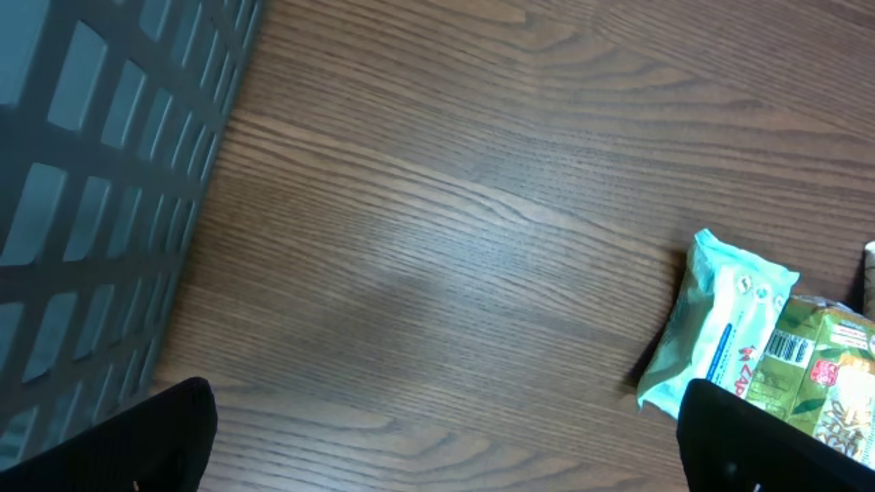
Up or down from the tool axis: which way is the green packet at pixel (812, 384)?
Down
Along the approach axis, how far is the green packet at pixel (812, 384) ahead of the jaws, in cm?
15.2 centimetres
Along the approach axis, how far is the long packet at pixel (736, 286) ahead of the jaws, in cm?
17.1 centimetres
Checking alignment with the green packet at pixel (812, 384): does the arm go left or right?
Right
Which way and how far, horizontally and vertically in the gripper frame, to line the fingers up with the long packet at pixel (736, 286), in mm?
Right: 190 millimetres, down: 74 millimetres
